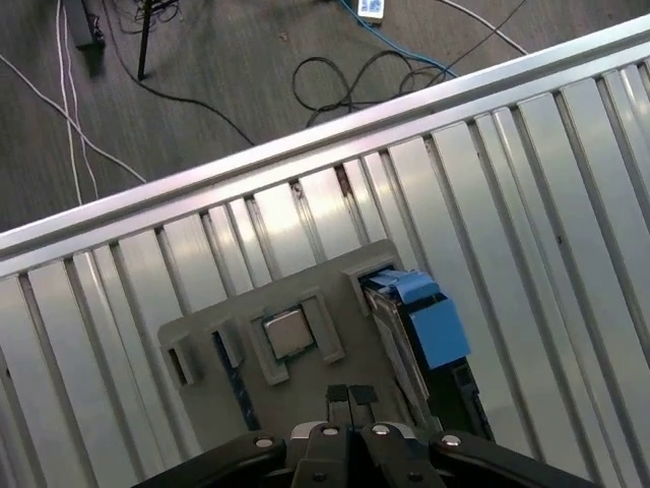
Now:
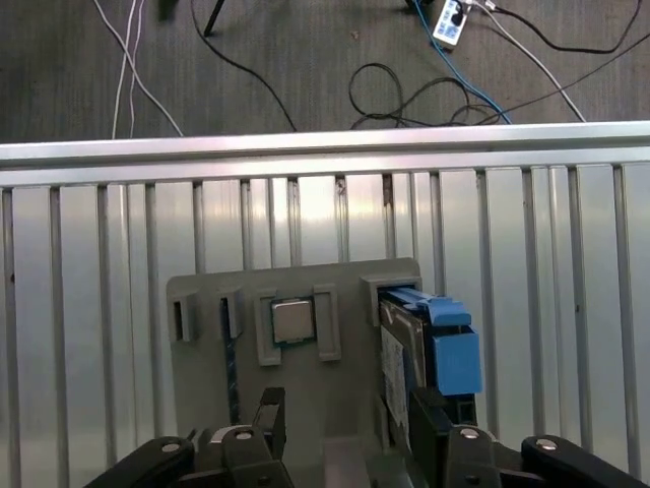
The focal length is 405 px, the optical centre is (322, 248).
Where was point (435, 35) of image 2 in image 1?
[360, 13]
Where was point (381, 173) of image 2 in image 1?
[332, 166]
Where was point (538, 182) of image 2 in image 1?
[486, 130]
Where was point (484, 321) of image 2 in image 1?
[474, 278]
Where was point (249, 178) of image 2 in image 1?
[207, 209]
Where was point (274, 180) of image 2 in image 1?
[232, 203]
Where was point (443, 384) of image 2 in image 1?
[430, 357]
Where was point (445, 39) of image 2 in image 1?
[370, 14]
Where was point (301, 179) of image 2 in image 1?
[257, 195]
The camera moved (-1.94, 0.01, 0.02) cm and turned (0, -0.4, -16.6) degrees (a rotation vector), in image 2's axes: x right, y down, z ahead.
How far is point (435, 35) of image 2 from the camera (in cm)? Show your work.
Same point in image 1: (360, 13)
Lens distortion: small
Without the rotation = (360, 13) rotated by (0, 0.4, 16.6) degrees = (428, 34)
Parallax in x = 428 - 435 = -7 px, too small to triangulate
Estimated depth ≈ 118.3 cm
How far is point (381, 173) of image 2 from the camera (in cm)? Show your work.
Same point in image 1: (332, 166)
Lens distortion: small
Without the rotation = (332, 166) rotated by (0, 0.4, 16.6) degrees = (358, 173)
Parallax in x = 358 - 381 = -23 px
Pixels from centre = 358 - 322 = 36 px
Depth = (focal length · move right - pixels from centre · move ahead) / parallax = (405 · (-1.94) - 36 · 0.02) / (-23) = (-785.7 - 0.72) / (-23) = -786.42 / (-23) = 34.2 cm
